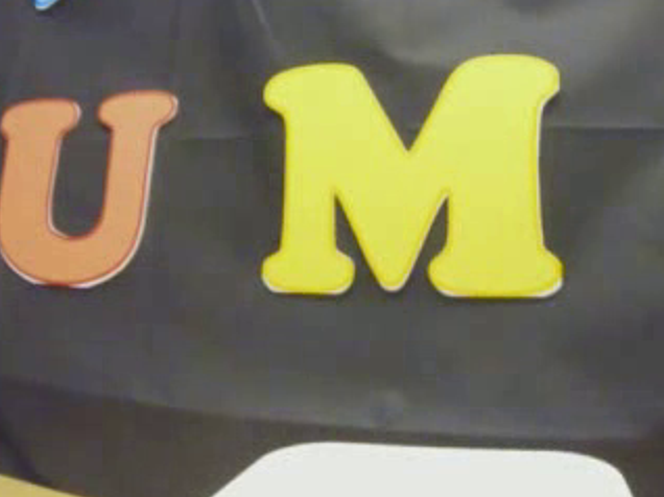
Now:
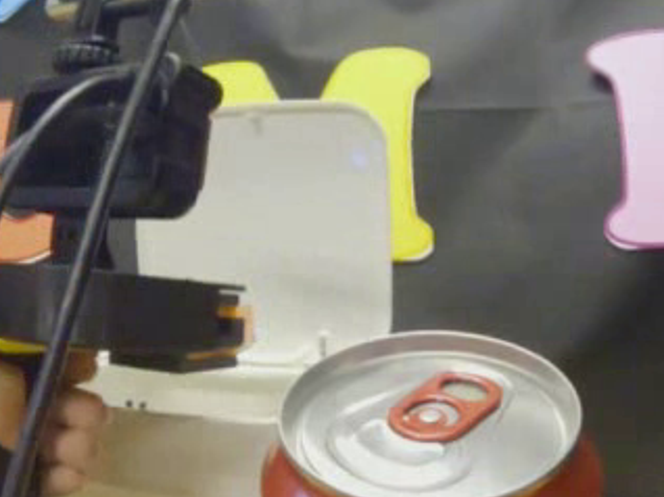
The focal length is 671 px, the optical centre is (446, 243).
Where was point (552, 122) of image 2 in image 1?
out of view
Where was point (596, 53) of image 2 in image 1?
out of view
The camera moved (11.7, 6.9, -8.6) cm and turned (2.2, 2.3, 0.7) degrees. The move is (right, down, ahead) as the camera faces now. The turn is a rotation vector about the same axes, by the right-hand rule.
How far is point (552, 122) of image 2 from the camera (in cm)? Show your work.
Same point in image 1: out of view, so can't triangulate
Depth by eye ≈ 80.6 cm
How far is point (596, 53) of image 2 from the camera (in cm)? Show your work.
Same point in image 1: out of view, so can't triangulate
Depth by eye ≈ 79.4 cm
